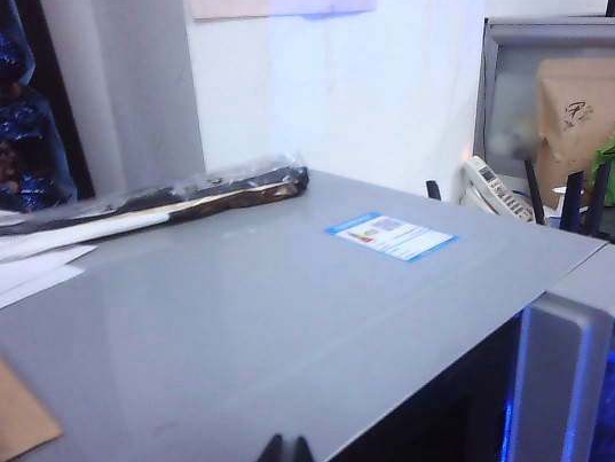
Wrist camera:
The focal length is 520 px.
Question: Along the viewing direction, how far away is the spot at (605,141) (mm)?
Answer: 842 millimetres

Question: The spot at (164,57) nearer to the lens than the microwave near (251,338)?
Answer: no

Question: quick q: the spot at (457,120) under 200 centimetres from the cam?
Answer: yes

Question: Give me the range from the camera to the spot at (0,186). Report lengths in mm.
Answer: 471 millimetres

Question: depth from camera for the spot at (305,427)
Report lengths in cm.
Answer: 15.8 centimetres

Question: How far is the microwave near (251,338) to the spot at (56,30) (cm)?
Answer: 55.7 centimetres

